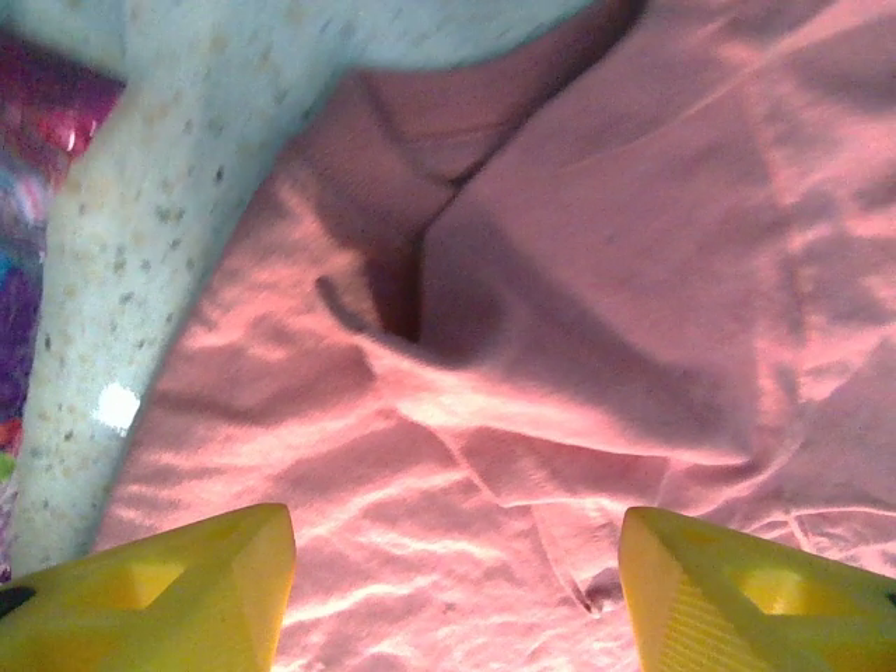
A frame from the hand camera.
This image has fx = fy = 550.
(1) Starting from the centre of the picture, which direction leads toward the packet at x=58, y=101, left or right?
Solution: left
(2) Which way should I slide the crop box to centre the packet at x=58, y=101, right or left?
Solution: left
